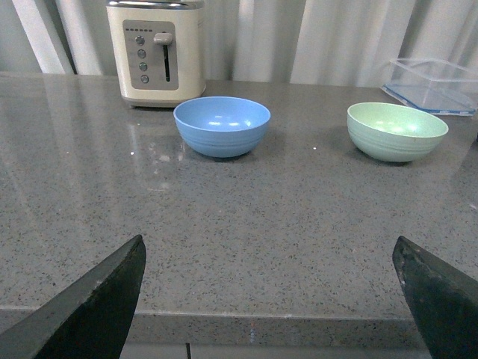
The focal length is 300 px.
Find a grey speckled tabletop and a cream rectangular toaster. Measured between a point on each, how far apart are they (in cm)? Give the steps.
Grey speckled tabletop: at (239, 225), depth ≈ 30.4 cm
Cream rectangular toaster: at (155, 52), depth ≈ 50.1 cm
Difference across the image ≈ 29.9 cm
Depth difference = 50.1 - 30.4 = 19.7 cm
Straight-line distance = sqrt(difference across the image^2 + depth difference^2) = sqrt(29.9^2 + 19.7^2) = 35.8 cm
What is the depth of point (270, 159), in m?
0.426
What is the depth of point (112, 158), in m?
0.409
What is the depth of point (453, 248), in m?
0.290
